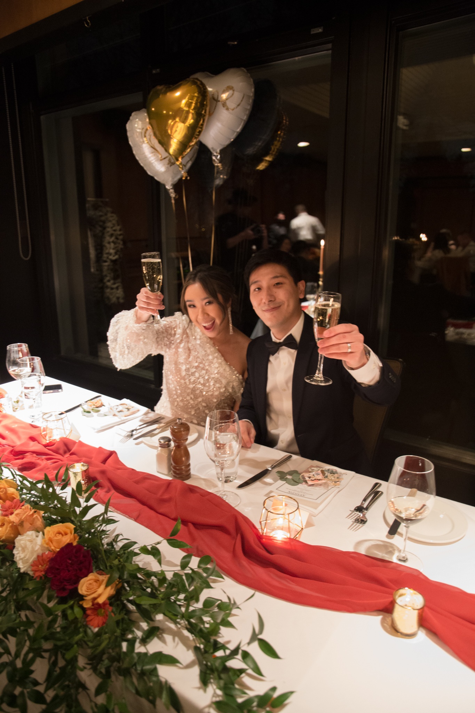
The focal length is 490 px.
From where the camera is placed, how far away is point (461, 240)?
2148 mm

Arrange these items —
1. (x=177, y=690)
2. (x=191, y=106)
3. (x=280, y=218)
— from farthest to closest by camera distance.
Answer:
(x=280, y=218), (x=191, y=106), (x=177, y=690)

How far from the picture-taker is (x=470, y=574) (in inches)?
39.9

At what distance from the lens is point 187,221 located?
3006mm

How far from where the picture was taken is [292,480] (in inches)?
54.7

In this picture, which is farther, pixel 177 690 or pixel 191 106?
pixel 191 106

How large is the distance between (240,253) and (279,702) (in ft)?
7.69

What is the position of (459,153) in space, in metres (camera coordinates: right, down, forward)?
(0.95, -0.87, 2.08)

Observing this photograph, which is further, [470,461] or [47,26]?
[47,26]

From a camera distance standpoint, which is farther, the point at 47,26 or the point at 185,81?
the point at 47,26

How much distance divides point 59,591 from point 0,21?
11.6 feet

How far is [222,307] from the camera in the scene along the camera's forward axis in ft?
7.88

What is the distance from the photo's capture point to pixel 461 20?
196 centimetres

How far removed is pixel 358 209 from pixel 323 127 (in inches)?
18.5

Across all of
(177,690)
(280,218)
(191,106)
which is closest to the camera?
(177,690)

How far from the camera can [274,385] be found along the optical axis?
6.59 feet

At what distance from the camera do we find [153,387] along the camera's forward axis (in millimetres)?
3471

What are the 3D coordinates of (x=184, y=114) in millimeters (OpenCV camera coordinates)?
(-239, -1088, 2191)

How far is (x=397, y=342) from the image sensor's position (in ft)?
7.87

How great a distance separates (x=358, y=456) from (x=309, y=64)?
1890 mm

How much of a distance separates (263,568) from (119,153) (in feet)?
10.6

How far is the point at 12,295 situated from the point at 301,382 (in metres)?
3.19

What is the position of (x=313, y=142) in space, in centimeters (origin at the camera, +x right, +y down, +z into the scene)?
(38, -106, 242)
